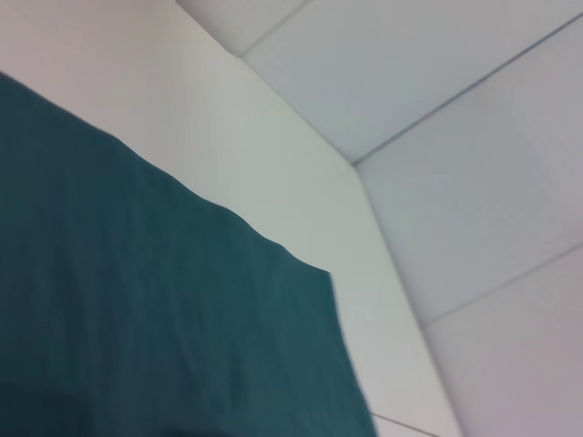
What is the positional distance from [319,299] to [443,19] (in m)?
0.567

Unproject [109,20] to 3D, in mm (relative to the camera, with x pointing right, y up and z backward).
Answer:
(-191, 220, -611)

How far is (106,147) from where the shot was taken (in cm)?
47.9

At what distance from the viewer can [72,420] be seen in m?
0.317

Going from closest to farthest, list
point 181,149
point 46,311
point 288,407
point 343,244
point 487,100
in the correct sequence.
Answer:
point 46,311 → point 288,407 → point 181,149 → point 343,244 → point 487,100

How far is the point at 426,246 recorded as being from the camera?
3.337 feet

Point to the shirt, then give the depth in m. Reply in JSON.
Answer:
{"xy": [156, 319], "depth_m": 0.418}

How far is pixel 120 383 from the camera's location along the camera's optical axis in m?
0.359

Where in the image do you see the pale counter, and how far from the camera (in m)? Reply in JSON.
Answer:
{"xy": [274, 137], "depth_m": 0.854}

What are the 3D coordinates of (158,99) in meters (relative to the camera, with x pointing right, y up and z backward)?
(-0.139, 0.134, -0.608)

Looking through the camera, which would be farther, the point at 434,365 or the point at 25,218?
the point at 434,365

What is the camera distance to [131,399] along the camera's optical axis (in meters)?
0.359

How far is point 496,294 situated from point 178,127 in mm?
591

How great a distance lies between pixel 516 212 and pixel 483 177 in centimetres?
9.4

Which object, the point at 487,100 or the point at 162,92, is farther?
the point at 487,100

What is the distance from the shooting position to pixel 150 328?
16.07 inches

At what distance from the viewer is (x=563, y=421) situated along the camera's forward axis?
784mm

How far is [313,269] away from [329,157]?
394 mm

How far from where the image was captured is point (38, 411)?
0.302 metres
